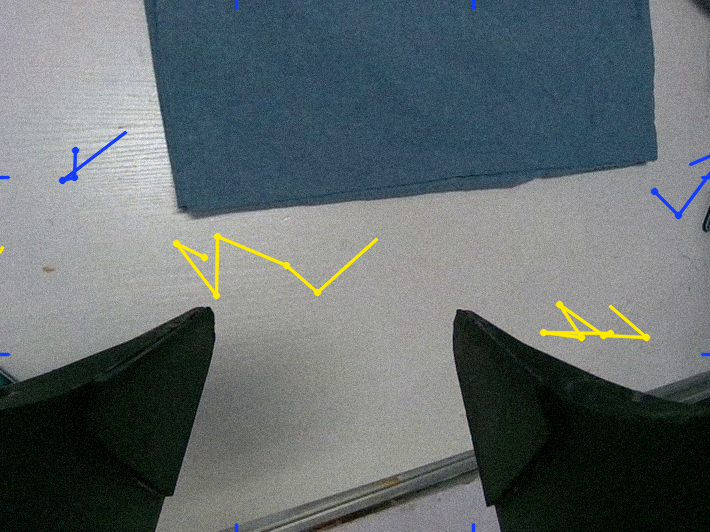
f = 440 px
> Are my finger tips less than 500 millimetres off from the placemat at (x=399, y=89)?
yes
